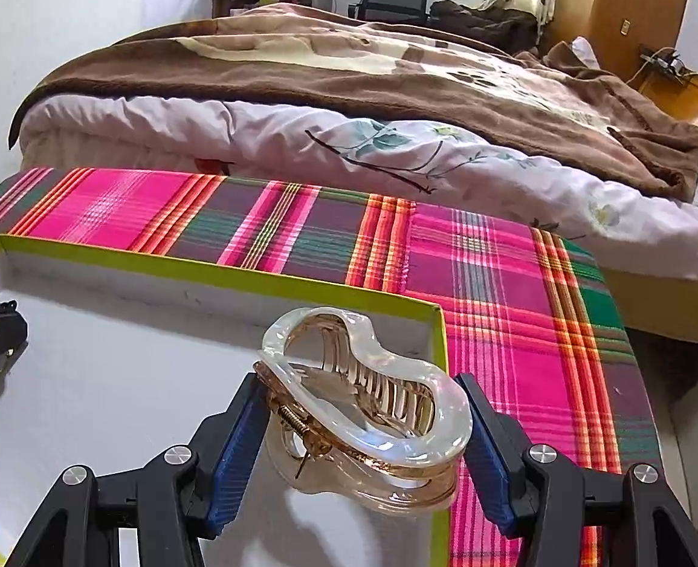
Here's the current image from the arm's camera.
Is the surface at 332,276 set back farther from the camera than the brown blanket at 359,75? No.
Which lies at the greater depth: the surface at 480,459 or the surface at 77,156? Answer in a sentence. The surface at 77,156 is further away.
What distance separates the brown blanket at 359,75 from the surface at 481,72, in cm? Tell me briefly. About 55.1 cm.
